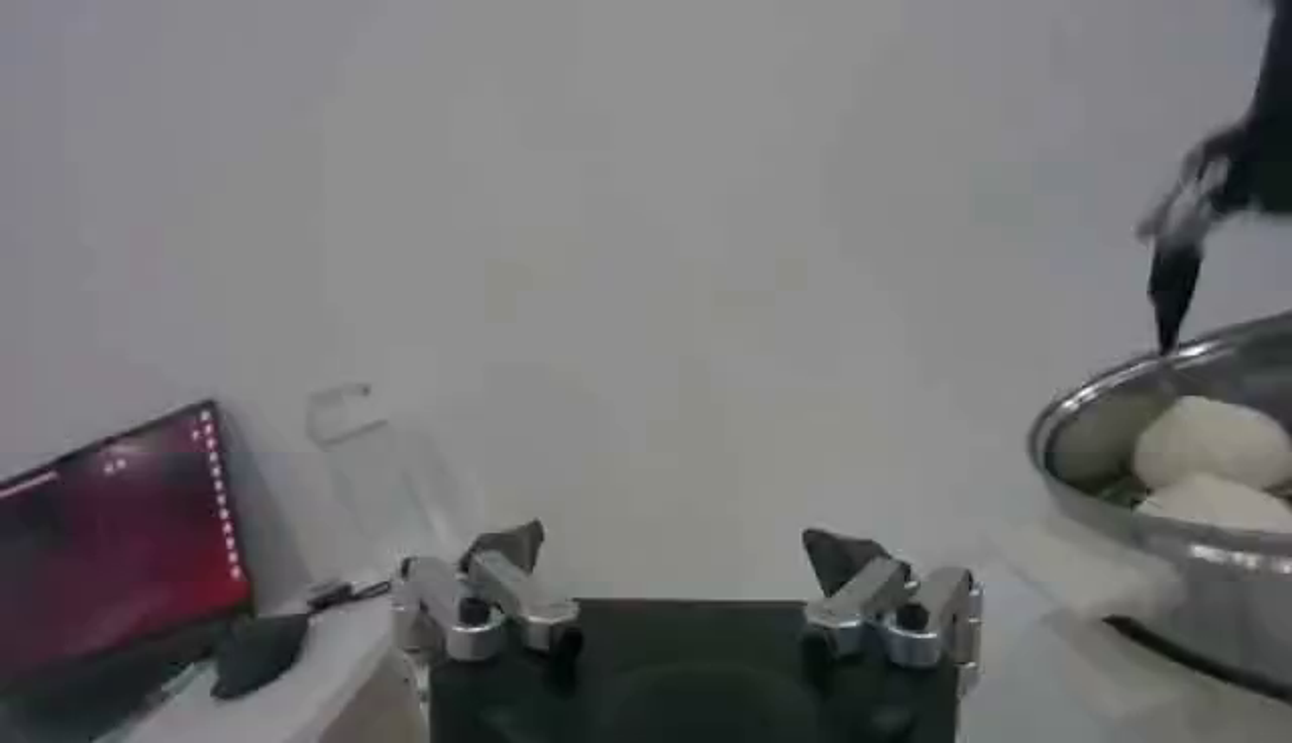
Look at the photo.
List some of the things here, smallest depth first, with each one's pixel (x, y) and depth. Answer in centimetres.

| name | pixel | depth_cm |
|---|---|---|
| metal steamer pot | [1234, 610] | 27.0 |
| white steamed bun | [1208, 499] | 32.9 |
| white steamed bun | [1242, 445] | 38.7 |
| black computer mouse | [259, 651] | 56.5 |
| clear plastic stand | [396, 491] | 69.2 |
| computer monitor | [114, 546] | 79.1 |

